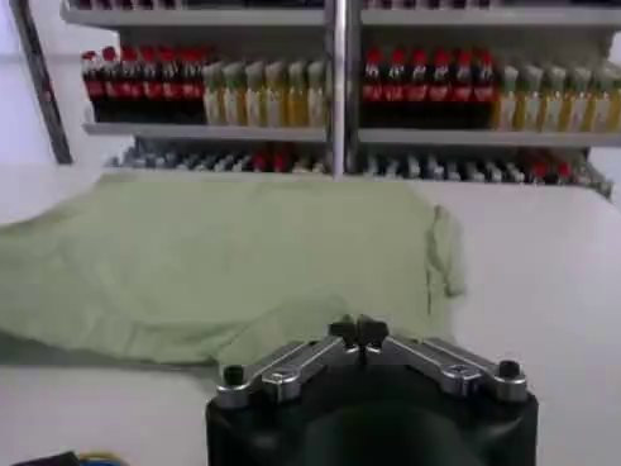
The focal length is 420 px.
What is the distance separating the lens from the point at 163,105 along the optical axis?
151.7cm

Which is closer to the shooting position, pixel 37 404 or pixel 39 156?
pixel 37 404

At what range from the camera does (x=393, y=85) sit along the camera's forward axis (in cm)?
134.2

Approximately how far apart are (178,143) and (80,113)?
840mm

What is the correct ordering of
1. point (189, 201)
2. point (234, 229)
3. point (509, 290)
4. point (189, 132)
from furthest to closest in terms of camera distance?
point (189, 132), point (189, 201), point (234, 229), point (509, 290)

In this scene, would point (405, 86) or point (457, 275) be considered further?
point (405, 86)

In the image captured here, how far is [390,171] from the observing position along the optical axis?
148.0cm

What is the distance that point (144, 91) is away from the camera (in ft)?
4.91

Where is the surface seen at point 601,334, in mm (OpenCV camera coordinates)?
(253, 88, 338)

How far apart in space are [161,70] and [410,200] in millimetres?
1171

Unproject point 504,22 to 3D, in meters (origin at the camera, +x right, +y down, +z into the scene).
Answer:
(0.580, -0.630, 1.210)

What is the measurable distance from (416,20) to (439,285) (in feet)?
3.65

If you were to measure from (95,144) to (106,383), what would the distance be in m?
2.31

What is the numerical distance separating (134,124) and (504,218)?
4.383 ft

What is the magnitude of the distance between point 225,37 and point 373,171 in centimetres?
77.9

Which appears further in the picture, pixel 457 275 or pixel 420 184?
pixel 420 184

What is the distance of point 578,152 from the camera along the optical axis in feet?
4.94

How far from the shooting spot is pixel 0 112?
2.30 metres

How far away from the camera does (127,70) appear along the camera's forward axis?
4.873 ft

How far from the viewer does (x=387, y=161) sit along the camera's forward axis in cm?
157.9

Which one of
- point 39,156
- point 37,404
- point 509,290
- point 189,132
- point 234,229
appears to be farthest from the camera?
point 39,156

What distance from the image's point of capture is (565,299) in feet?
1.27

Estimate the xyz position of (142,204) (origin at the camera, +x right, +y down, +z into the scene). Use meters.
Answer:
(-0.250, -0.042, 0.652)
